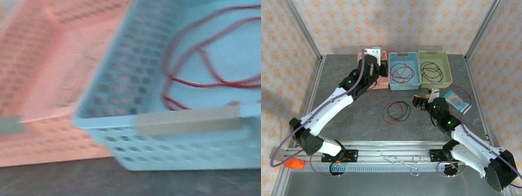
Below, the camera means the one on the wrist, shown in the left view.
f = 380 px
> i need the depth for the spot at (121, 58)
0.387 m.
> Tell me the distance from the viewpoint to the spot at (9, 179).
0.447 m.
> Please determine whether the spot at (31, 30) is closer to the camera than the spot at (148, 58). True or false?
False.
